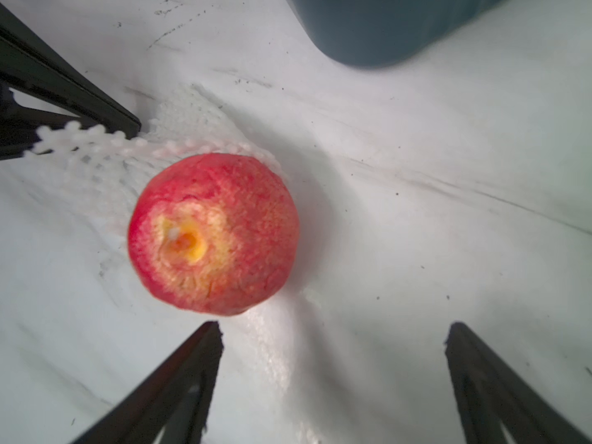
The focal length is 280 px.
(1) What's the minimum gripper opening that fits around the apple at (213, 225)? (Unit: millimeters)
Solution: 60 millimeters
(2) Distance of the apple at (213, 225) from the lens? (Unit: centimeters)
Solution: 9.5 centimeters
